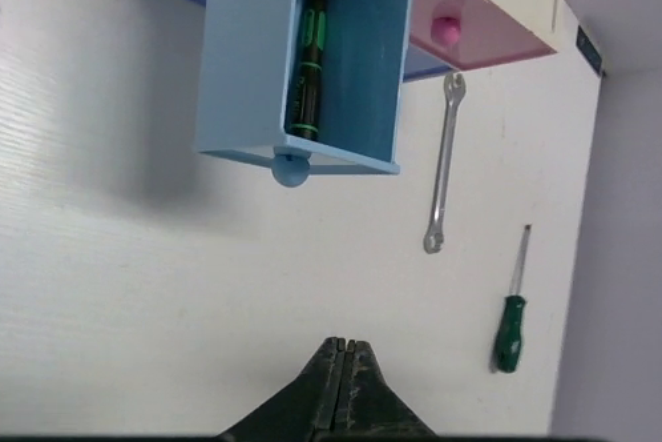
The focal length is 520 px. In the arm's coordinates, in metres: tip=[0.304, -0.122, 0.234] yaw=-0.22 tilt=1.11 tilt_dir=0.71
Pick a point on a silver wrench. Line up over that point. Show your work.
Silver wrench: at (439, 196)
Spot straight below the gripper: (61, 299)
Gap right in the image ≈ 0.354 m
Gap up in the image ≈ 0.080 m
Image right, in the arm's axes = (cos(yaw), sin(yaw)) = (cos(-0.22), sin(-0.22)) = (0.976, -0.218)
Image up, in the arm's axes = (-sin(yaw), cos(yaw)) = (0.218, 0.976)
Move = gap right * image right + gap up * image up = 0.354 * (0.976, -0.218) + 0.080 * (0.218, 0.976) = (0.363, 0.001) m
New position = tip + move = (0.304, -0.122) + (0.363, 0.001) = (0.667, -0.121) m
Distance to move = sqrt(0.363^2 + 0.001^2) = 0.363 m
Already lined up (within 0.02 m)? 0.363 >= 0.02, so no
